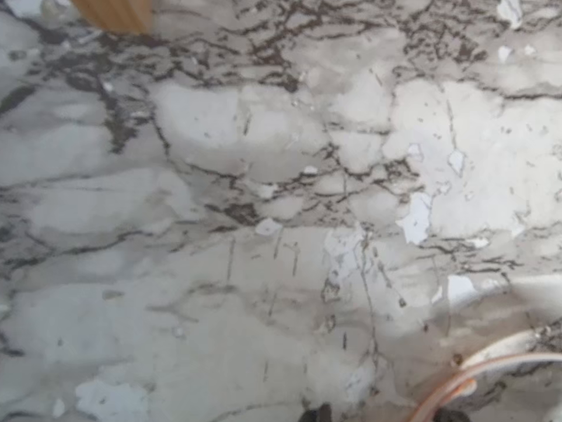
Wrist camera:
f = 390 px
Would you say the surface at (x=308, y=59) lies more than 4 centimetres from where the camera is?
Yes

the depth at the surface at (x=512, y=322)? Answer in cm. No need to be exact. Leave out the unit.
10

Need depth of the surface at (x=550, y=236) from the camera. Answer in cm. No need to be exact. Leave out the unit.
10

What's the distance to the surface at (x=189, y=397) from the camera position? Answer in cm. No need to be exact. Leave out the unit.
10

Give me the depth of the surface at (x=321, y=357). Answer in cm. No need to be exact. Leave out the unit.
10

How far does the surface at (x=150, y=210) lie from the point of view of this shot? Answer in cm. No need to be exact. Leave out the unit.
10

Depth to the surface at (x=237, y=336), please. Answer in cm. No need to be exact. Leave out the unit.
10

